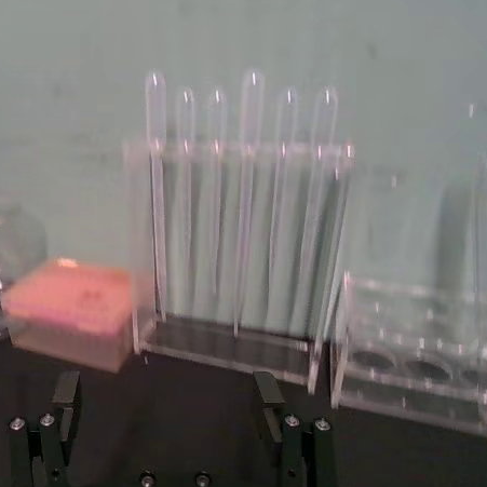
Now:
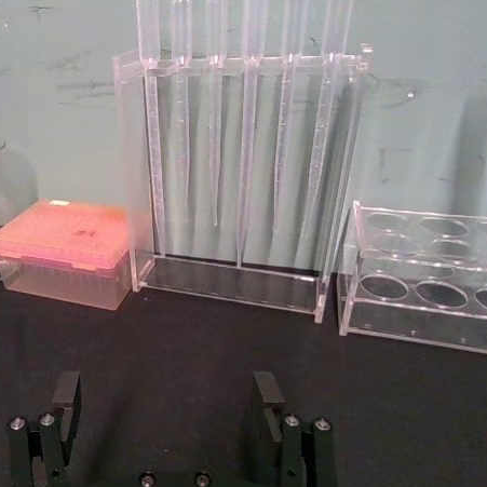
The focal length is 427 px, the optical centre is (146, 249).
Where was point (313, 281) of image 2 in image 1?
[307, 348]
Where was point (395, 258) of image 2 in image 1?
[383, 331]
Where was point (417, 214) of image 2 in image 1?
[403, 290]
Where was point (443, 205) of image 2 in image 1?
[427, 283]
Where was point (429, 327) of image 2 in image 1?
[417, 399]
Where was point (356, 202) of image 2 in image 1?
[347, 275]
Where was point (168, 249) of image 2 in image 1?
[170, 312]
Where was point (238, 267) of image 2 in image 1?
[235, 331]
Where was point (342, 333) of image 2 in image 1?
[334, 400]
